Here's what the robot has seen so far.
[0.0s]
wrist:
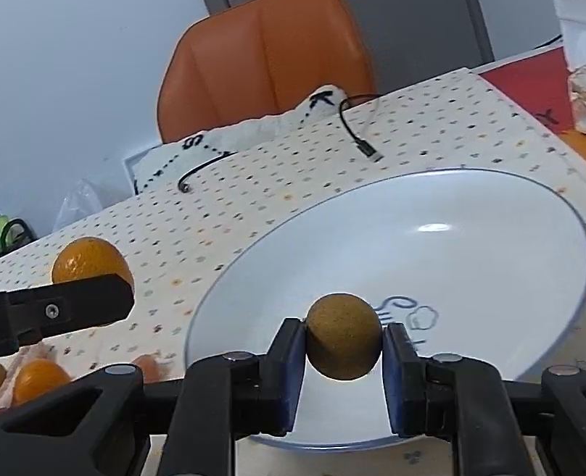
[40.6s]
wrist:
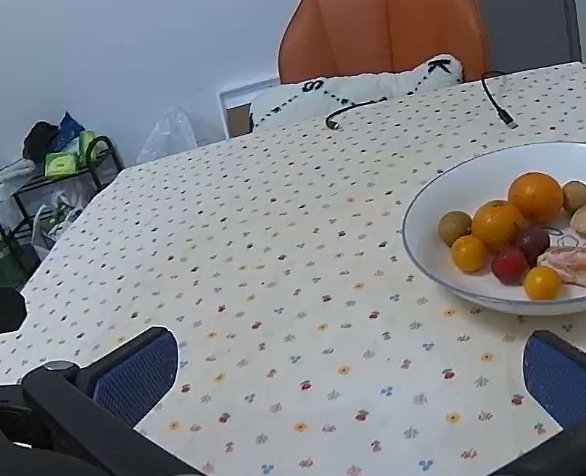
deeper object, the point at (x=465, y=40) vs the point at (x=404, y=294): the point at (x=465, y=40)
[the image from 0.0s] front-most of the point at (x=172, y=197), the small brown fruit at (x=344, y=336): the small brown fruit at (x=344, y=336)
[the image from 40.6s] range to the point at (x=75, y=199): 206.9 cm
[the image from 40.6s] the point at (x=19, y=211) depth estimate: 219.4 cm
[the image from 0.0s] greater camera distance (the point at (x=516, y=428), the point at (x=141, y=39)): the point at (x=141, y=39)
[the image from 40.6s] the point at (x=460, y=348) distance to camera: 32.2 cm
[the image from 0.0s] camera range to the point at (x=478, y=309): 26.0 cm
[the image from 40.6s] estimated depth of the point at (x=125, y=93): 204.7 cm
